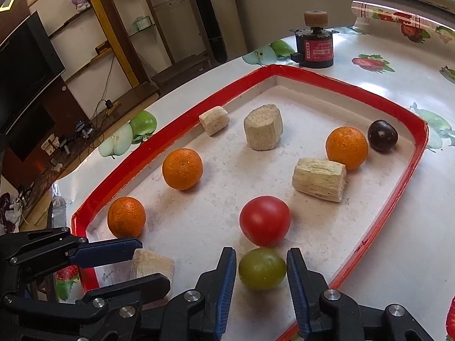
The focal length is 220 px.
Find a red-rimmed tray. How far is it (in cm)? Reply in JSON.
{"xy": [419, 152], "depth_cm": 13.8}
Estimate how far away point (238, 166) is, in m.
0.193
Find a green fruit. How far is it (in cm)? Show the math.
Position in the image: (262, 268)
Edges: (260, 247), (263, 290)
Span in the image = √((263 − 260)² + (290 − 247)²) = 43 px
Actual span ≈ 2.4 cm
Distance = focal length × actual span ÷ span in the image = 220 × 2.4 ÷ 43 = 12.3 cm
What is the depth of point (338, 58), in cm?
30.2
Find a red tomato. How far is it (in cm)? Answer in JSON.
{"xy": [264, 221], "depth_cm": 13.0}
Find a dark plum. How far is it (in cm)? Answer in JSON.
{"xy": [382, 136], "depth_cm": 16.0}
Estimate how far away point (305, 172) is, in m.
0.146
